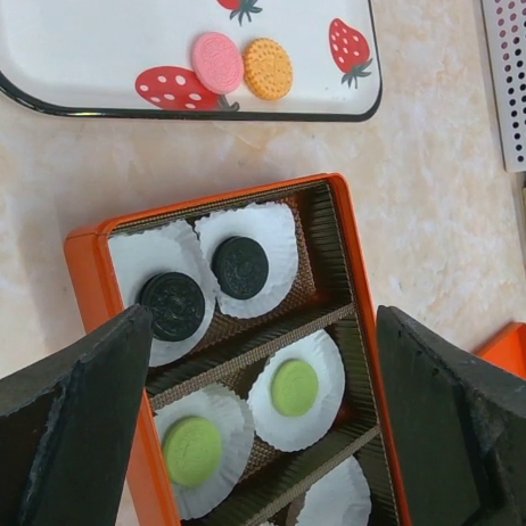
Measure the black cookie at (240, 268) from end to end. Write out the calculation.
Physical span: about 4.5 cm
Edges: (240, 237), (240, 298)
Span in the image = 298 - 237 = 61 px
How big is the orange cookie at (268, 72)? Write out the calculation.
Physical span: about 4.9 cm
Edges: (268, 39), (268, 99)
Span in the image = 99 - 39 = 60 px
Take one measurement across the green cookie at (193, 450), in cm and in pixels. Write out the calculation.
Physical span: about 4.7 cm
Edges: (185, 418), (201, 483)
Span in the image = sqrt((201 - 185)^2 + (483 - 418)^2) = 67 px
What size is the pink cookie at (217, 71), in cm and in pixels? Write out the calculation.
Physical span: about 4.7 cm
Edges: (217, 33), (217, 93)
Span in the image = 93 - 33 = 60 px
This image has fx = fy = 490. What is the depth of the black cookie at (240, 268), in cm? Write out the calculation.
Depth = focal length * physical span / span in the image = 490 * 4.5 / 61 = 36.1 cm
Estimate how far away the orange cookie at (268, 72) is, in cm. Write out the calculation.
Depth = focal length * physical span / span in the image = 490 * 4.9 / 60 = 40.0 cm
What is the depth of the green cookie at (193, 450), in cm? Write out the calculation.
Depth = focal length * physical span / span in the image = 490 * 4.7 / 67 = 34.4 cm
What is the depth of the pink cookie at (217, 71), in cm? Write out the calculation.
Depth = focal length * physical span / span in the image = 490 * 4.7 / 60 = 38.4 cm
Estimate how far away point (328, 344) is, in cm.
41.3
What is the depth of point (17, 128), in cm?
28.5
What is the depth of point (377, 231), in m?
0.488
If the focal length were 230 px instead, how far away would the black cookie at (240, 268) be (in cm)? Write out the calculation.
Depth = focal length * physical span / span in the image = 230 * 4.5 / 61 = 17.0 cm
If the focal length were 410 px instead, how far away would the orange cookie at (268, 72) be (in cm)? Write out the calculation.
Depth = focal length * physical span / span in the image = 410 * 4.9 / 60 = 33.5 cm
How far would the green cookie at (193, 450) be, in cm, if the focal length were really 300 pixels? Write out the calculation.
Depth = focal length * physical span / span in the image = 300 * 4.7 / 67 = 21.0 cm
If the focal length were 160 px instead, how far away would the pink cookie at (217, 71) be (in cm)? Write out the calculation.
Depth = focal length * physical span / span in the image = 160 * 4.7 / 60 = 12.5 cm
